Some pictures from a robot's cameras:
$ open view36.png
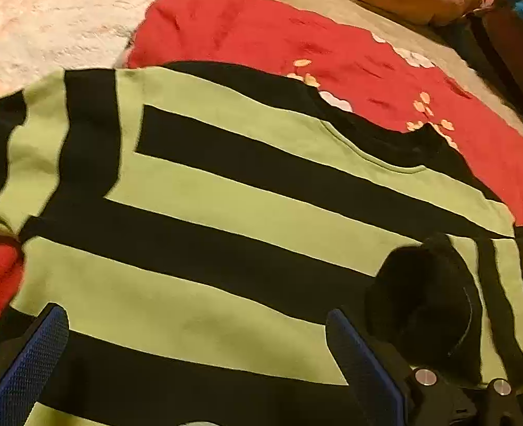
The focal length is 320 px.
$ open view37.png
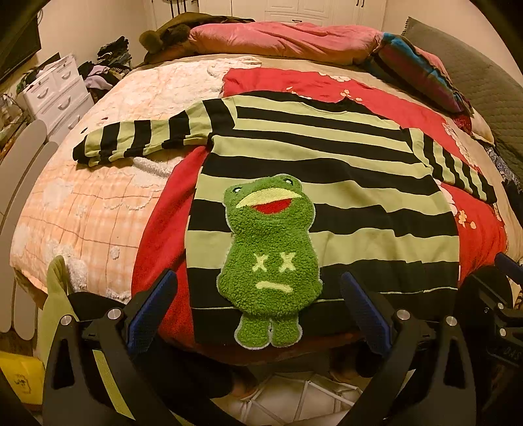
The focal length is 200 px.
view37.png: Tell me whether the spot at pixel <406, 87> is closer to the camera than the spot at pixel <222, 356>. no
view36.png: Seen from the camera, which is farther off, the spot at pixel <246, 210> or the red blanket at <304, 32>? The red blanket at <304, 32> is further away.
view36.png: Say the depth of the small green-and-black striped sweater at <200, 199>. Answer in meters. It's 0.19 meters away.
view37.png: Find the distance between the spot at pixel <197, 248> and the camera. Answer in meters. Looks like 0.21 meters.
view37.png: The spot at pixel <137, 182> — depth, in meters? It's 0.29 meters away.
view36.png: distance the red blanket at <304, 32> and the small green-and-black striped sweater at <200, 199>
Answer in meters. I'd say 0.29 meters.
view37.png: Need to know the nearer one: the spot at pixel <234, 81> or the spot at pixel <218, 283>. The spot at pixel <218, 283> is the nearer one.
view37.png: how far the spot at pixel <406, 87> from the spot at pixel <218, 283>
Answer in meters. It's about 1.05 meters.
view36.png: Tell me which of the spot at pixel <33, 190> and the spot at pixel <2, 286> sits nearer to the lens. Should be the spot at pixel <2, 286>.
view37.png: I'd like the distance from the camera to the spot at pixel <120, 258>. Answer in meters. It's 0.22 meters away.
